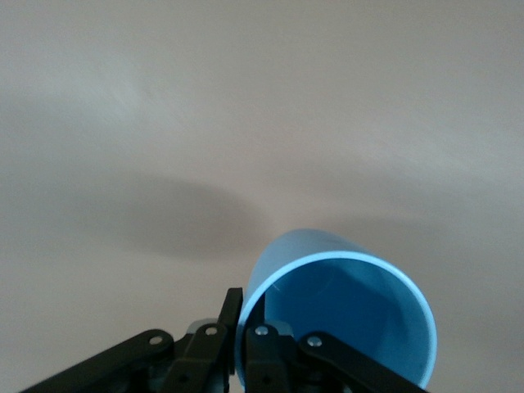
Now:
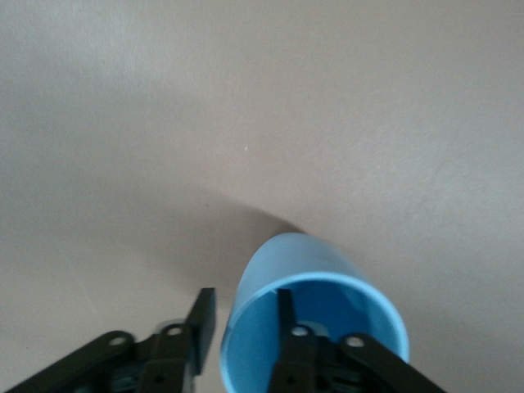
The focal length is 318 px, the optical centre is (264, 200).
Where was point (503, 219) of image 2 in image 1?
out of view
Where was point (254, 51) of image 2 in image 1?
[418, 218]
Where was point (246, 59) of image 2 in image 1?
[413, 224]
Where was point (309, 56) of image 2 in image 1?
[453, 213]
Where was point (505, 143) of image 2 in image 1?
out of view
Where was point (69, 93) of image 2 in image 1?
hidden
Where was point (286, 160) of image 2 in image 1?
[447, 276]
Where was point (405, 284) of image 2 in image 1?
out of view
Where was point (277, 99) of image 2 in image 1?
[437, 242]
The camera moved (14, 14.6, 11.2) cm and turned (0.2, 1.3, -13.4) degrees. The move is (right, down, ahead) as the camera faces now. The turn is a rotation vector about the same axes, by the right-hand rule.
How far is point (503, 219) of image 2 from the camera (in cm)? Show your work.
Same point in image 1: out of view, so can't triangulate
Depth: about 21.5 cm
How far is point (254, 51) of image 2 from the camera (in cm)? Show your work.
Same point in image 1: (418, 218)
Lens distortion: small
Corrected for the turn = (418, 218) rotated by (-0.2, -1.3, 13.4) degrees = (401, 253)
Disparity in y = 253 - 51 = 202 px
Pixels from centre = 253 - 200 = 53 px
Depth = (focal length * move down - pixels from centre * move ahead) / disparity = (318 * 14.6 - 53 * 11.2) / 202 = (4642.8 - 593.6) / 202 = 4049.2 / 202 = 20.0 cm
